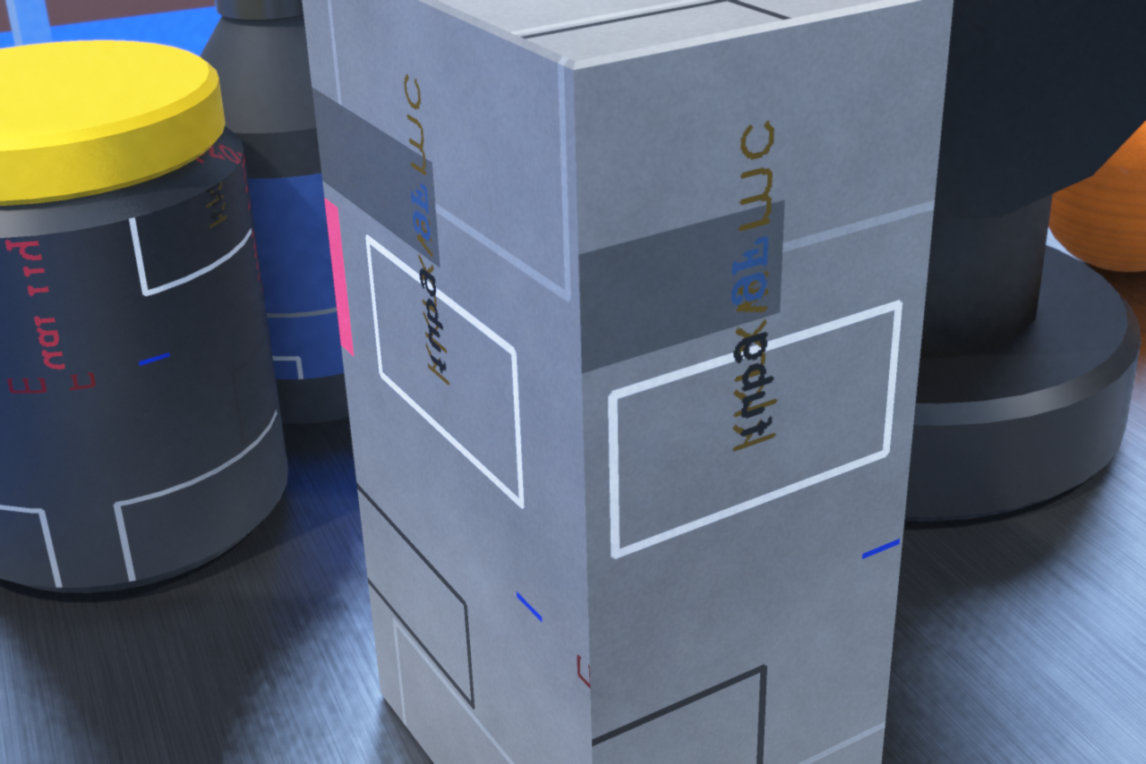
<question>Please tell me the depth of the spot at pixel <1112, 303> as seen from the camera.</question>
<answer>16.3 in.</answer>
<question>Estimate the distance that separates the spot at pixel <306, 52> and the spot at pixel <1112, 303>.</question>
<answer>9.2 in.</answer>
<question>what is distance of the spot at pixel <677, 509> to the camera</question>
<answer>8.8 in.</answer>
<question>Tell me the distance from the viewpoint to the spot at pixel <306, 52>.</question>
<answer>15.8 in.</answer>
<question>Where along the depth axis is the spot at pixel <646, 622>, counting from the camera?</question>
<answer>9.0 in.</answer>
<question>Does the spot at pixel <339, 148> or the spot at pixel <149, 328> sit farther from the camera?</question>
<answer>The spot at pixel <149, 328>.</answer>
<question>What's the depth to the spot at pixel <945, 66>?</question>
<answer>8.5 in.</answer>
